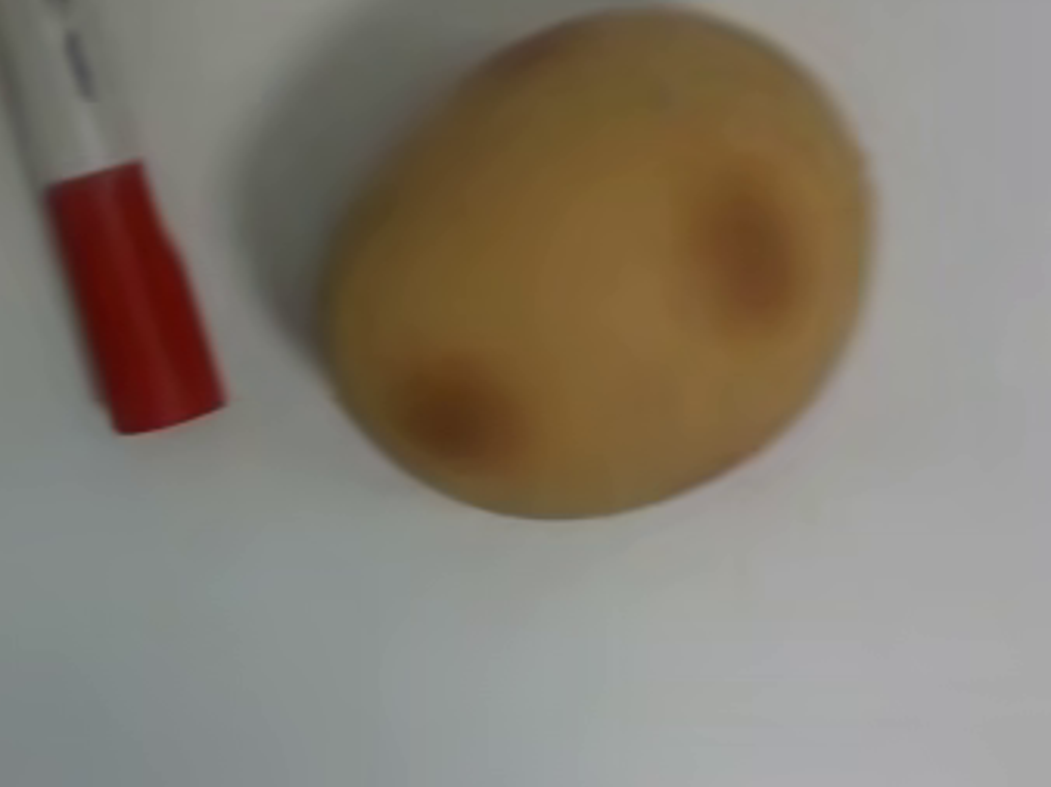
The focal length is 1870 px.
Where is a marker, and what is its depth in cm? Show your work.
Position in the image: (125, 272)
Edges: (23, 124), (118, 94)
Size in pixels = √((118 − 23)² + (124 − 94)²) = 100 px
Actual size ≈ 1.4 cm
Depth = focal length × actual size ÷ size in pixels = 1870 × 1.4 ÷ 100 = 26.2 cm
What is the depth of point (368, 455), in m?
0.29
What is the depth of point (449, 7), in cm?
27.5
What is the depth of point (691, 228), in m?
0.23
